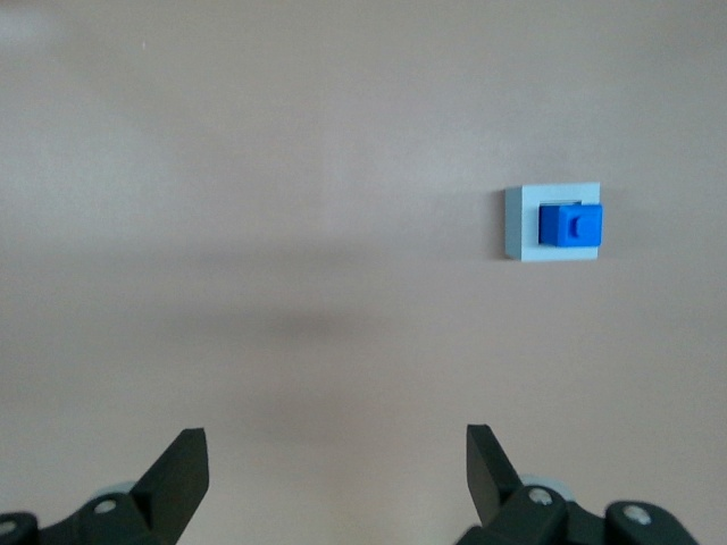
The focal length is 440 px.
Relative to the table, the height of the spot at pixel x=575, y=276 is 0.0 cm.
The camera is 61.7 cm above the table.
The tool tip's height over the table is 47.1 cm.
